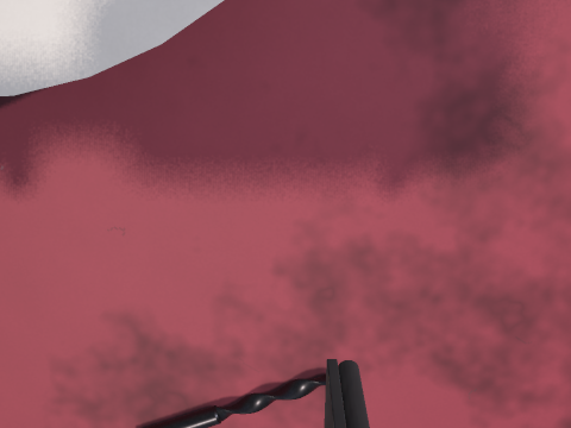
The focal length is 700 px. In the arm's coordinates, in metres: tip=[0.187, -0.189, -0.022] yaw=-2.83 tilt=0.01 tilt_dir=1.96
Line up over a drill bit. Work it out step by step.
Drill bit: at (244, 404)
Going straight down, the gripper lands at: (148, 238)
Offset right in the image ~ 0.025 m
Offset up in the image ~ -0.050 m
Image right, in the arm's axes = (cos(yaw), sin(yaw)) = (cos(-2.83), sin(-2.83)) = (-0.952, -0.307)
Image up, in the arm's axes = (-sin(yaw), cos(yaw)) = (0.307, -0.952)
Move = offset right * image right + offset up * image up = 0.025 * (-0.952, -0.307) + (-0.050) * (0.307, -0.952) = (-0.039, 0.040) m
New position = tip + move = (0.187, -0.189) + (-0.039, 0.040) = (0.148, -0.149) m
Length of the move = sqrt((-0.039)**2 + 0.040**2) = 0.056 m
Lined up to begin with (within 0.02 m)? 0.056 >= 0.02, so no
